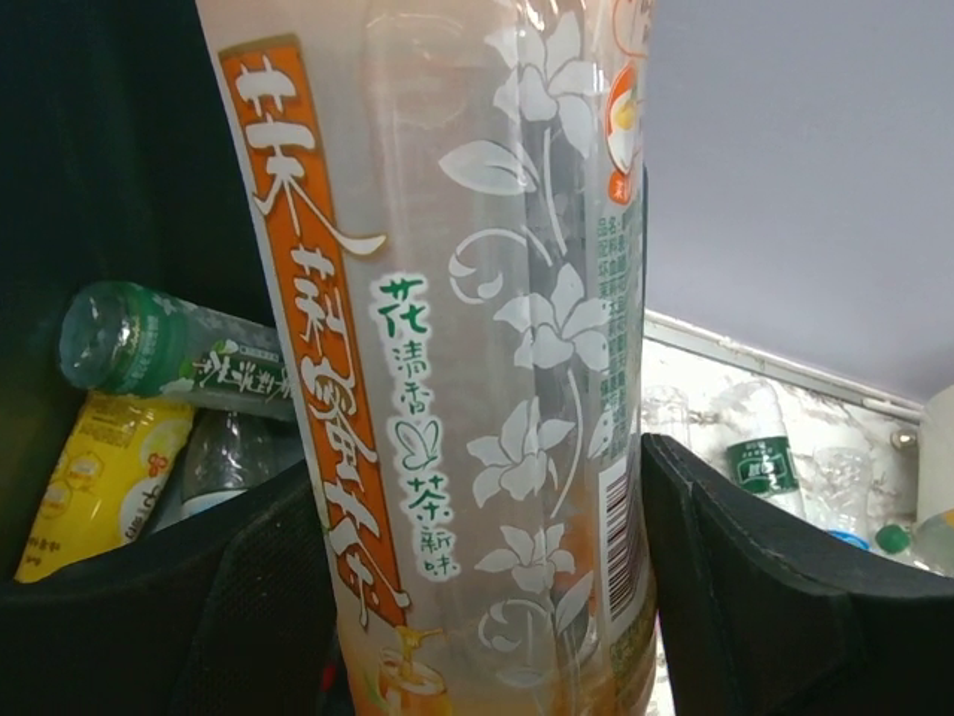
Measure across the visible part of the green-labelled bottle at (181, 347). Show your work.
Actual size: about 5.9 cm
Opposite edges: (173, 401), (188, 301)
Apparent size = sqrt((188 - 173)^2 + (401 - 301)^2) = 101 px
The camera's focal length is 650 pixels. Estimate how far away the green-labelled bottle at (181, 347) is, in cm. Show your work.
Depth = focal length * actual size / apparent size = 650 * 5.9 / 101 = 38.0 cm
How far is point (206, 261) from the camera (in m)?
0.418
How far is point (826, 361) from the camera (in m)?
0.809
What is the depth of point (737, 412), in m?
0.718
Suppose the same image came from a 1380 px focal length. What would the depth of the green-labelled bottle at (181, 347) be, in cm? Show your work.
Depth = focal length * actual size / apparent size = 1380 * 5.9 / 101 = 80.6 cm
